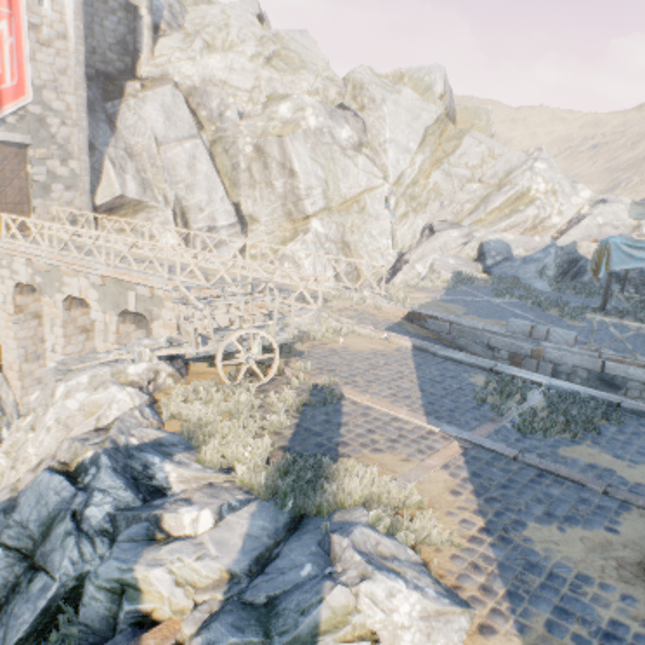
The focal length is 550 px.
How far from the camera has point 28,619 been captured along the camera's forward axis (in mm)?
6043

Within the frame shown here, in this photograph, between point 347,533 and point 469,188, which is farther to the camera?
point 469,188

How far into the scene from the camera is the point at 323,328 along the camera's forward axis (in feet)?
48.4

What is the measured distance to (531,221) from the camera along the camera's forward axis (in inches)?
1278

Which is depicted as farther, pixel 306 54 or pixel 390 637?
pixel 306 54

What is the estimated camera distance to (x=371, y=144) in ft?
122

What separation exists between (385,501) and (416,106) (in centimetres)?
3606

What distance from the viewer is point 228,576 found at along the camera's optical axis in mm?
5432

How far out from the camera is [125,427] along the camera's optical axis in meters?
8.18

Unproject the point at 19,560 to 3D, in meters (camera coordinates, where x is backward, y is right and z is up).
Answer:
(-6.68, -3.44, -2.77)

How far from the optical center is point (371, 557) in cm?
523

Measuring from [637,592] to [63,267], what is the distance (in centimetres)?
2177

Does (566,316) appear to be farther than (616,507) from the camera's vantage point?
Yes

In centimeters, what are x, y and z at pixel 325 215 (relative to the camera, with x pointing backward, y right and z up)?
(-3561, 38, 660)

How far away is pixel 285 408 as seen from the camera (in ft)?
32.1

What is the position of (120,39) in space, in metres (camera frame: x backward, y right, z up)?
(-34.41, -11.20, 16.01)

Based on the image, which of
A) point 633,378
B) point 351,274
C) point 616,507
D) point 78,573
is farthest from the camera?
point 351,274

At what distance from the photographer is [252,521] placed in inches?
243

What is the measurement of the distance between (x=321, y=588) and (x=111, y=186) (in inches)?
1219

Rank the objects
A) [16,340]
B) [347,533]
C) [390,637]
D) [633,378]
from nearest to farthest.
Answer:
[390,637] < [347,533] < [633,378] < [16,340]

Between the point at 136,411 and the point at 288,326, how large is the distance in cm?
625

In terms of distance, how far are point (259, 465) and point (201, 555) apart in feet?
6.35

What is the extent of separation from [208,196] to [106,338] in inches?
603
